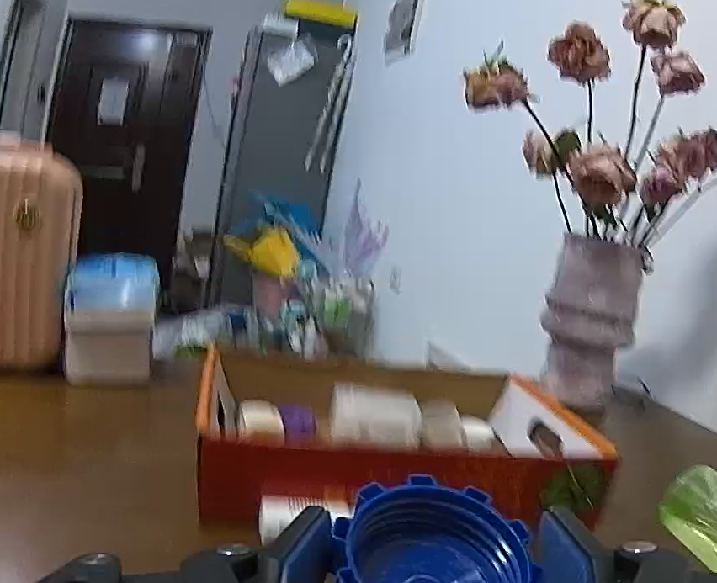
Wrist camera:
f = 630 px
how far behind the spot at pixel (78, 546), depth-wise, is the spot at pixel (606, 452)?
11.8 cm.
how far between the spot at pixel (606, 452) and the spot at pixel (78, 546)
41.0 cm.
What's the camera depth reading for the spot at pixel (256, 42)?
310.5 cm.
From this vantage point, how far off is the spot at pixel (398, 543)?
14.8 cm.
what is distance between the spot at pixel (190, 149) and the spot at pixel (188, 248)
82.5 cm.
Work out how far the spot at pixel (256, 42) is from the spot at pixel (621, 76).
240.2 cm.
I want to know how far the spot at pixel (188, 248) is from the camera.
454.8 cm.
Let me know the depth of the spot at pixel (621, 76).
113.5 cm.
